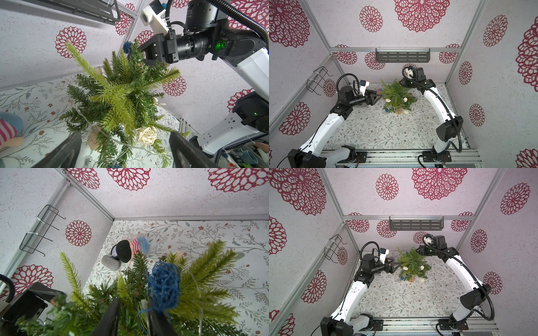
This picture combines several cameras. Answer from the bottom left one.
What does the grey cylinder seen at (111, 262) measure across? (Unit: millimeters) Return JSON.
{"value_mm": 62}
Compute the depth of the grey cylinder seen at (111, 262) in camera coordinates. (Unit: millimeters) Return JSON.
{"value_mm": 575}
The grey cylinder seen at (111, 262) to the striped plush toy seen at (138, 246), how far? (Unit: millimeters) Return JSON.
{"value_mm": 212}
